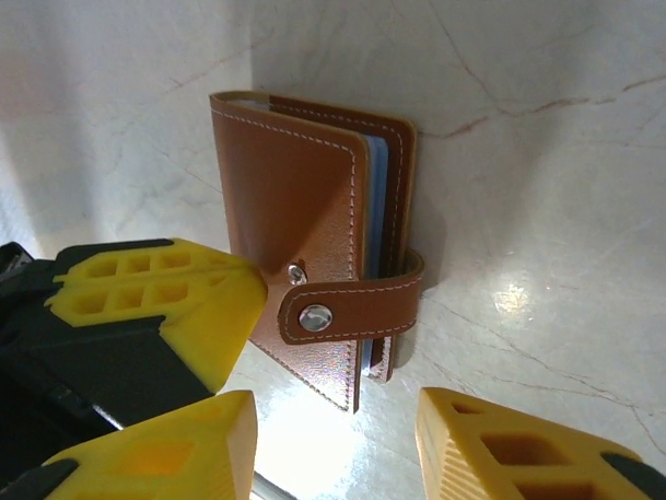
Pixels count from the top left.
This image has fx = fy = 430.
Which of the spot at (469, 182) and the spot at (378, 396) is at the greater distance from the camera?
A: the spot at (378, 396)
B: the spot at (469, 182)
A
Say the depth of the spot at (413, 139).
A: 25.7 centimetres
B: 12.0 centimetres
B
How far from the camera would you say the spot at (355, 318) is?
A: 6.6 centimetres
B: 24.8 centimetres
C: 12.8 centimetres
C
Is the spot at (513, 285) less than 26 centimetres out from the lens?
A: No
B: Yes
B
